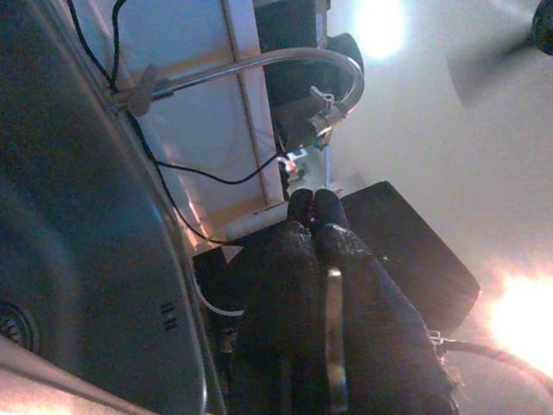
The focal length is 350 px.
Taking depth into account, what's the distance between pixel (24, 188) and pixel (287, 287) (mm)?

Somewhere around 506 millimetres.

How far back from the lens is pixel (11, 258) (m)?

The camera is 0.44 metres from pixel (11, 258).

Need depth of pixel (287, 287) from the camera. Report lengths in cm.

Close to 7 centimetres.

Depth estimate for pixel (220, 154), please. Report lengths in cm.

About 66 centimetres from the camera.

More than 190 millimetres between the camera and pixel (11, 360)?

no

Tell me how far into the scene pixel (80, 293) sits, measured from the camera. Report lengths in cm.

Close to 51 centimetres.

